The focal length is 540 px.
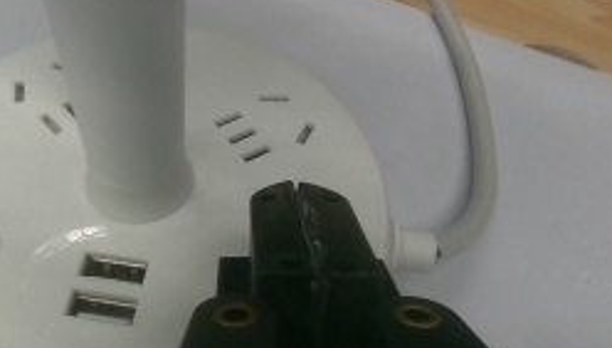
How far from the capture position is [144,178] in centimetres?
10.6

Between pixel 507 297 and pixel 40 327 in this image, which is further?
pixel 507 297

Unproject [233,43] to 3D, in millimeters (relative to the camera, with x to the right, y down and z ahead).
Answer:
(-21, -37, 153)

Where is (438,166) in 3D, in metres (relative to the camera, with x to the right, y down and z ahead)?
(0.042, -0.002, 0.180)

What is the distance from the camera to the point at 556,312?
0.154m

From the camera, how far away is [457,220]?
0.509 feet

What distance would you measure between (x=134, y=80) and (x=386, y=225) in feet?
0.220

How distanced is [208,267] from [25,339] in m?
0.037

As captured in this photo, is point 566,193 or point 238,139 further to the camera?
point 566,193

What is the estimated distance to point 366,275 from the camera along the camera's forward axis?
7.7cm

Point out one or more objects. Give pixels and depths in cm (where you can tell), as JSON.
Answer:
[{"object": "white stem", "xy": [119, 58], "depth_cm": 8.2}, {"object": "white cable", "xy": [472, 95]}]

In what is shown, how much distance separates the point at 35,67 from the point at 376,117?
10.9 centimetres

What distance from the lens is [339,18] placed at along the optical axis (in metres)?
0.220

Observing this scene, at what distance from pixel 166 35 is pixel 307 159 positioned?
5.6cm

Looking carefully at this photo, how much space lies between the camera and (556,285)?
6.26 inches

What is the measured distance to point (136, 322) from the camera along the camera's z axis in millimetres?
99

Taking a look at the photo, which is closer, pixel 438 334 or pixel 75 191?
pixel 438 334

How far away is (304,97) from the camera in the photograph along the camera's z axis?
14.6 cm
